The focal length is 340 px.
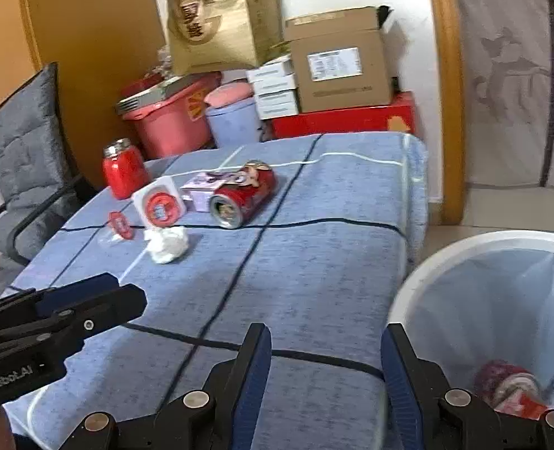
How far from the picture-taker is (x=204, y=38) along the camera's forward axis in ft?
2.699

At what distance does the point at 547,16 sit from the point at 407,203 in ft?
3.618

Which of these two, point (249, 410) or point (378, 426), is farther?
point (378, 426)

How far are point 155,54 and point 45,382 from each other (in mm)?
1260

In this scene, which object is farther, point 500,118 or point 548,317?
point 500,118

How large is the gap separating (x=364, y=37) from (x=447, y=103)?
0.336 metres

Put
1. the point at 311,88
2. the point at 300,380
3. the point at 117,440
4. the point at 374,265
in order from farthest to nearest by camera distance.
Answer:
1. the point at 311,88
2. the point at 374,265
3. the point at 300,380
4. the point at 117,440

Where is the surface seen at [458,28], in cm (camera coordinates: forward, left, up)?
(74.6, -48.2, 56.8)

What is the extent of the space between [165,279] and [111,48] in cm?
95.0

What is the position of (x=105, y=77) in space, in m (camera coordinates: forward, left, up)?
(0.917, 0.554, 0.468)

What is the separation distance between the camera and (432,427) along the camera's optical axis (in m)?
0.062

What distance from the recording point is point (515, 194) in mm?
1143

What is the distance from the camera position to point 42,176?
687 millimetres

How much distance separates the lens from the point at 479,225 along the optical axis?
105.5 centimetres

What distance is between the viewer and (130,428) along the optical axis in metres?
0.069

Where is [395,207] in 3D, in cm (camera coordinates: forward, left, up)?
(36.1, -12.9, 2.0)

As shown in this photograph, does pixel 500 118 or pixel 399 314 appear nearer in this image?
pixel 399 314

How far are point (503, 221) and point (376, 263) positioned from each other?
1.040m

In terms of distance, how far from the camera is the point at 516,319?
0.274 m

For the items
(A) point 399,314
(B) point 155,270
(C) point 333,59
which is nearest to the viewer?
(A) point 399,314

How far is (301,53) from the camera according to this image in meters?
0.813

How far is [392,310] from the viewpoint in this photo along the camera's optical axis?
0.783 feet

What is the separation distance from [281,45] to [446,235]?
805 mm
